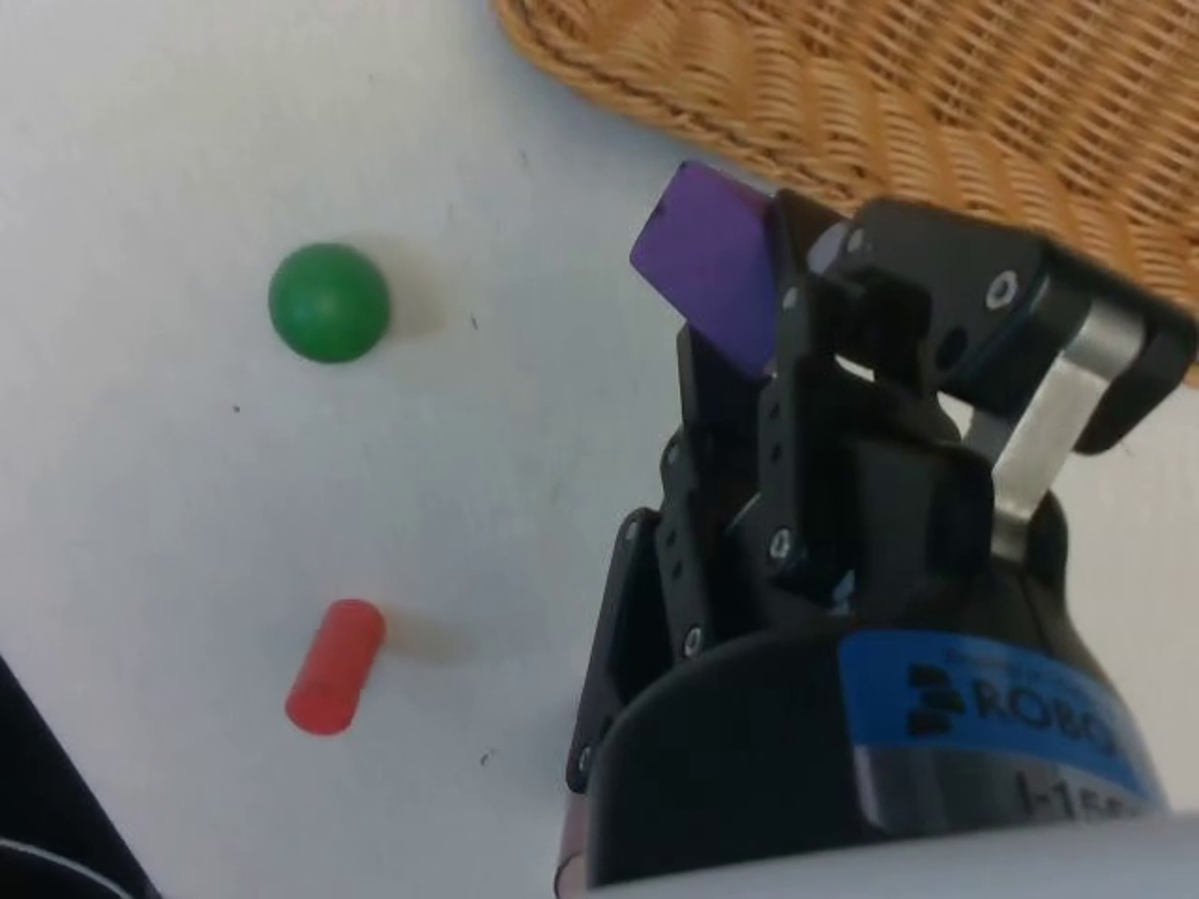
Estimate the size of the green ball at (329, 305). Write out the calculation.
Real size ≈ 4.2 cm
Endpoints: (329, 244), (329, 362)
Apparent size = 362 - 244 = 118 px
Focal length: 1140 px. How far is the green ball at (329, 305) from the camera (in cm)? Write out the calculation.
Depth = focal length × real size / apparent size = 1140 × 4.2 / 118 = 40.6 cm
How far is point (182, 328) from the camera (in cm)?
45.9
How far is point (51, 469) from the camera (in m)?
0.503
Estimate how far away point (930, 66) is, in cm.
36.8
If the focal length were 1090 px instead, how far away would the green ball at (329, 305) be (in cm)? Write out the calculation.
Depth = focal length × real size / apparent size = 1090 × 4.2 / 118 = 38.8 cm
